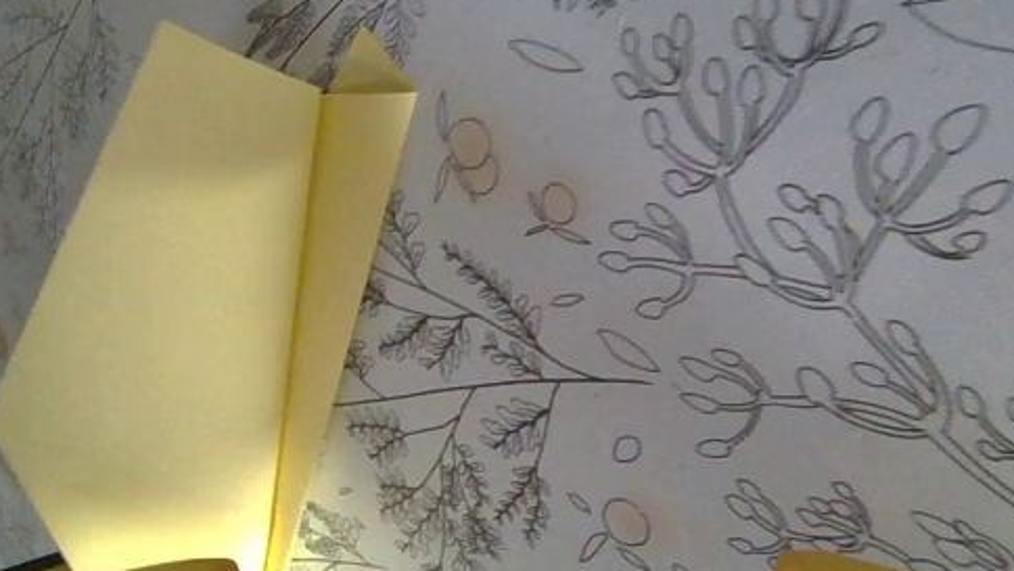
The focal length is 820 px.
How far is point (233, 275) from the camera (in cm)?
15.9
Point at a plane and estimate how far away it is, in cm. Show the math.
Position in the image: (182, 352)
Endpoints: (22, 336), (328, 418)
Span in pixels = √((328 - 22)² + (418 - 336)²) = 317 px
True span ≈ 6.4 cm
Distance from the camera = focal length × true span / span in pixels = 820 × 6.4 / 317 = 16.6 cm
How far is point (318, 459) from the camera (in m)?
0.193
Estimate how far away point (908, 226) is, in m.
0.098
